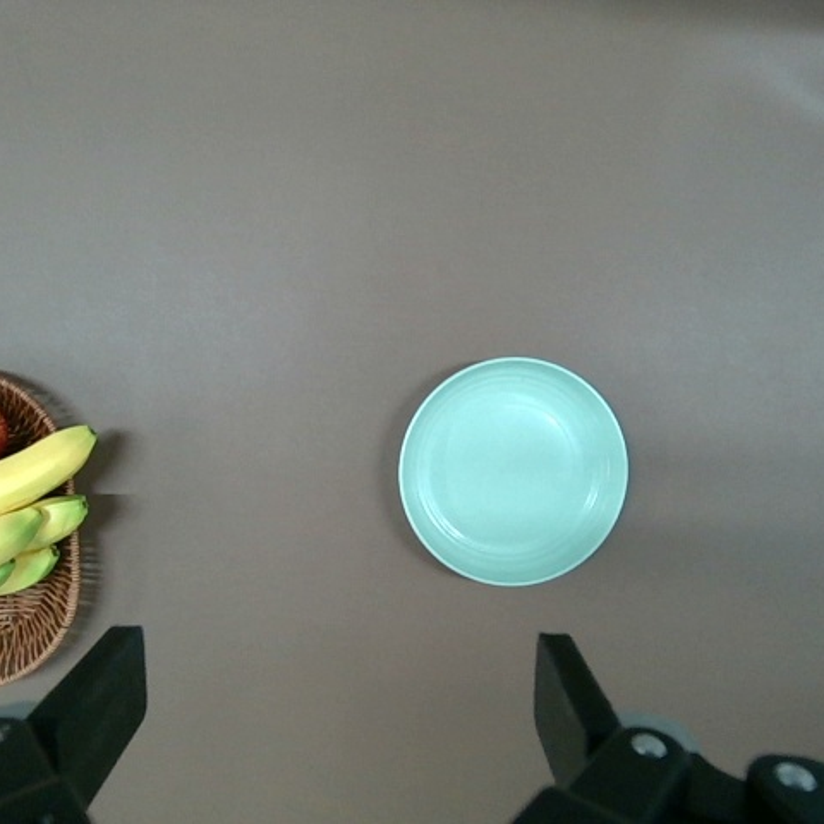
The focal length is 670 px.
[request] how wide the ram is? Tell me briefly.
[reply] No ram in view, so I can't say.
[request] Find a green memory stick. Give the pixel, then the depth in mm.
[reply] I don't see the green memory stick anywhere in the frame.
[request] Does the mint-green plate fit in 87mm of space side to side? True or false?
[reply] false
